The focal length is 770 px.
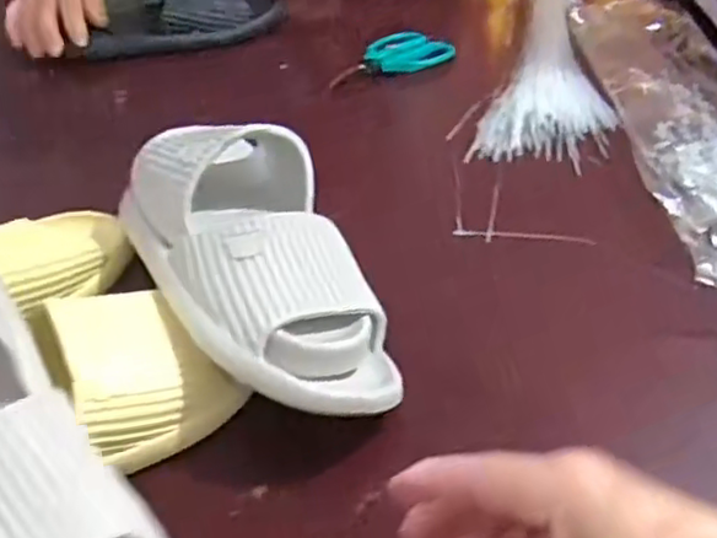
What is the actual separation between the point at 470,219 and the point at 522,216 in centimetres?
4.0

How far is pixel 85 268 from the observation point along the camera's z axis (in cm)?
53.3

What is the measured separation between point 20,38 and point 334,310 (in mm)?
591

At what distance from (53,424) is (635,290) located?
15.38 inches

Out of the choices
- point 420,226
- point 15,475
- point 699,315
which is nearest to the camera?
point 15,475

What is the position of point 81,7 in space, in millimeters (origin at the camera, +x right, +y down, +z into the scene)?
(-296, -279, 821)

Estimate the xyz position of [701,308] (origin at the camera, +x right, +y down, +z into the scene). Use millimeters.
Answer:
(233, 27, 522)

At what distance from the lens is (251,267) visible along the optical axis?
452 millimetres

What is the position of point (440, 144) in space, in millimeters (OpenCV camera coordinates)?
(73, -111, 684)

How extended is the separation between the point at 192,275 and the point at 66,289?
0.109 meters

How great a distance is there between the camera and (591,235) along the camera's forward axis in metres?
0.573

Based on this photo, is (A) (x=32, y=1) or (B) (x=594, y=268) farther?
(A) (x=32, y=1)

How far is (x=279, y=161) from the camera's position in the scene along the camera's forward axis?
597mm

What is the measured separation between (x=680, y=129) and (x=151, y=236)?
44.9 centimetres

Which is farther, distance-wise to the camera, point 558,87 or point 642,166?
point 558,87

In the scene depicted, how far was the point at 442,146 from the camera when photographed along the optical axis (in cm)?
67.6

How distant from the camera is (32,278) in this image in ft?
1.640

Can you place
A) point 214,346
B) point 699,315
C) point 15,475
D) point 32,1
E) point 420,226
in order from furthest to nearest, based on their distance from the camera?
1. point 32,1
2. point 420,226
3. point 699,315
4. point 214,346
5. point 15,475

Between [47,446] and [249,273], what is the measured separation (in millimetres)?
148

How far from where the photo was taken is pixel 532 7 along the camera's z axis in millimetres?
865

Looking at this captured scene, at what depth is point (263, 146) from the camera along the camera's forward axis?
0.604m

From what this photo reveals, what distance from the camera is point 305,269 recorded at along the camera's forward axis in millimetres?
465

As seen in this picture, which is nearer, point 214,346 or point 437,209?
point 214,346
